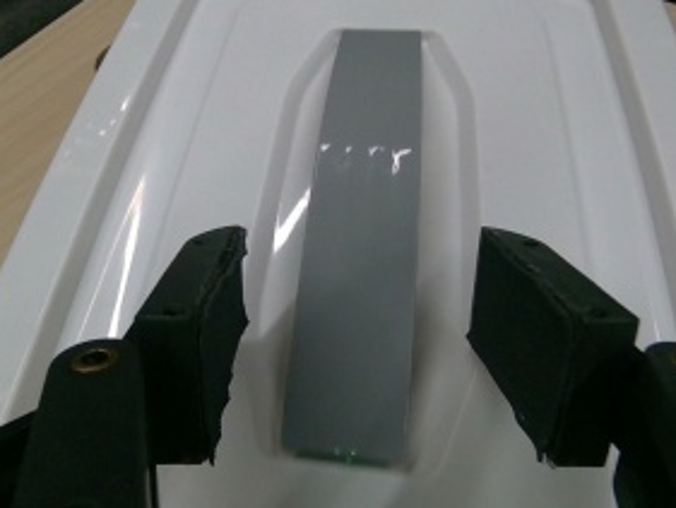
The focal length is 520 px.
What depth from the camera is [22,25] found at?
1419 millimetres

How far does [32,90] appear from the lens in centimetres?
34.7

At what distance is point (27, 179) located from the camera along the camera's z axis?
0.307 metres

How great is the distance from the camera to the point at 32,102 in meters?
0.341

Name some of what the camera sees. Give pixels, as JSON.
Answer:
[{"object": "grey handle", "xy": [359, 172]}]

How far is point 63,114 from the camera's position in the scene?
0.334 meters
